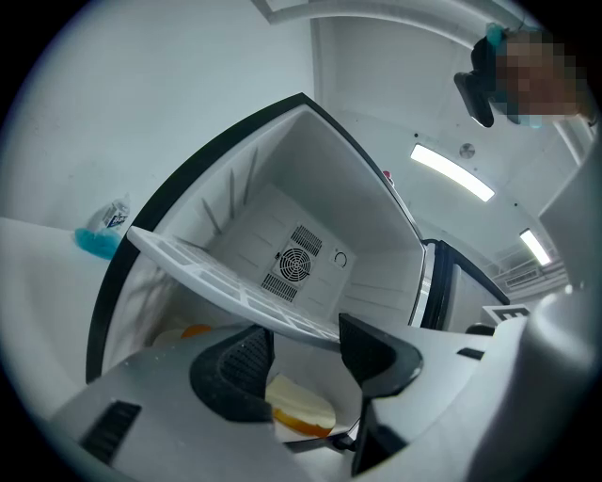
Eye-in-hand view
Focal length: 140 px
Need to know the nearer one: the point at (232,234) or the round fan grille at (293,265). The point at (232,234).
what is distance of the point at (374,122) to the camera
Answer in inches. 58.5 inches.
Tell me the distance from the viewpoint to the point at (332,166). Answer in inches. 8.6 inches.
